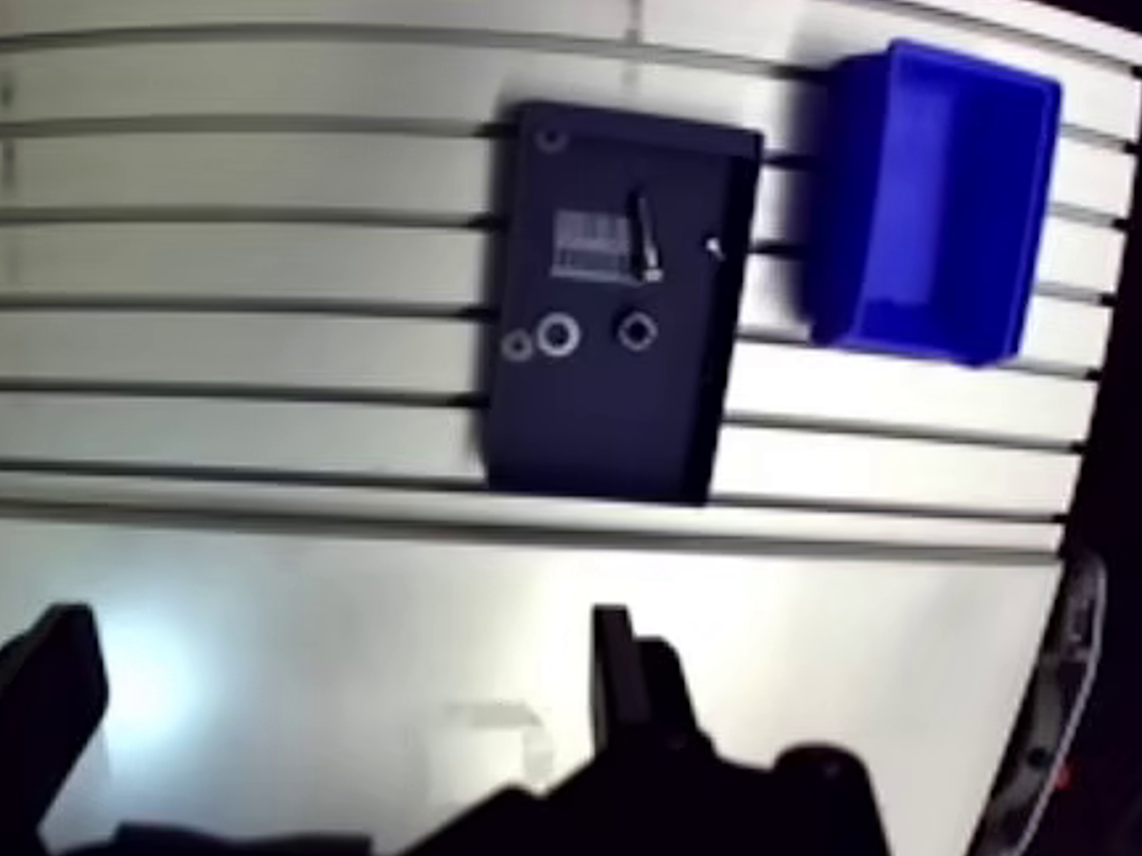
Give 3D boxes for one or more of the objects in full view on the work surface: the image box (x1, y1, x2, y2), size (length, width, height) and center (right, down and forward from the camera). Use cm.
1. black tray: [484, 103, 761, 505], [21.1, 13.1, 3.2], [2.6, -6.1, 53.9] cm
2. blue plastic bin: [804, 42, 1060, 365], [16.6, 11.5, 7.5], [19.2, -12.4, 51.9] cm

